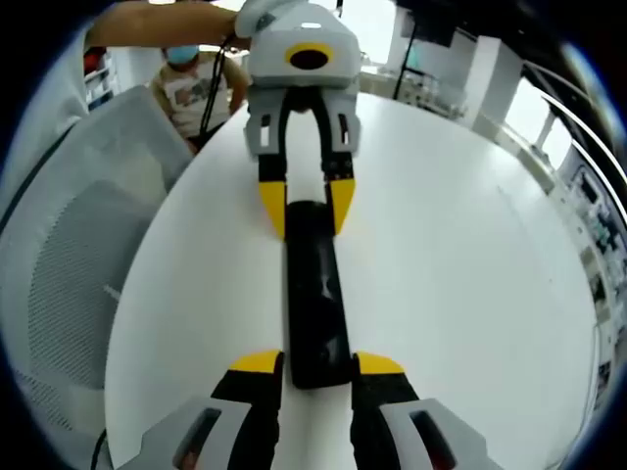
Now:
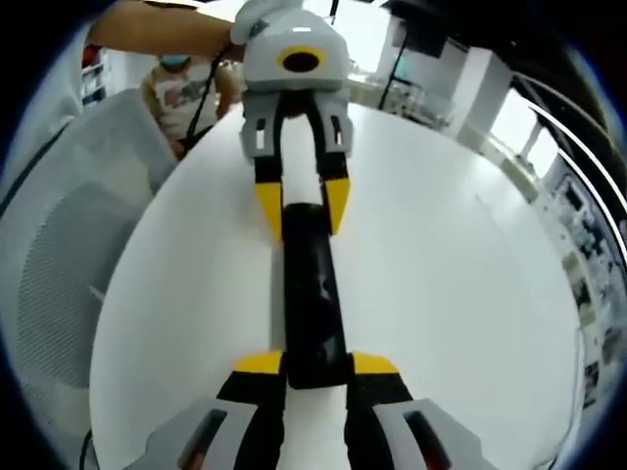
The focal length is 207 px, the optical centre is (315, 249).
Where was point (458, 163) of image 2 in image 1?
[474, 153]
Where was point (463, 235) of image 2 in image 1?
[481, 229]
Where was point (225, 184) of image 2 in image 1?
[237, 181]
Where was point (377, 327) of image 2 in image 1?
[390, 325]
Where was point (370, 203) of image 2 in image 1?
[385, 196]
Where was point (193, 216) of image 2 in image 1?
[205, 214]
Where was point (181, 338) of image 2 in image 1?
[193, 335]
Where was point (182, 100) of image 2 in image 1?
[193, 98]
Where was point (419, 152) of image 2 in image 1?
[435, 143]
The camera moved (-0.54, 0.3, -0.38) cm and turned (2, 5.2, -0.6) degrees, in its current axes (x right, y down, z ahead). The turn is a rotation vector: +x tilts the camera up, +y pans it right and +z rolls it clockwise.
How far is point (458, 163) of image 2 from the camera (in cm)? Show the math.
Match in image 1: (474, 153)
Lens distortion: too large to triangulate
Estimated depth ≈ 46.0 cm
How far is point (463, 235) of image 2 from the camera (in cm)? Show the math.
Match in image 1: (481, 229)
Lens distortion: too large to triangulate
Estimated depth ≈ 25.6 cm
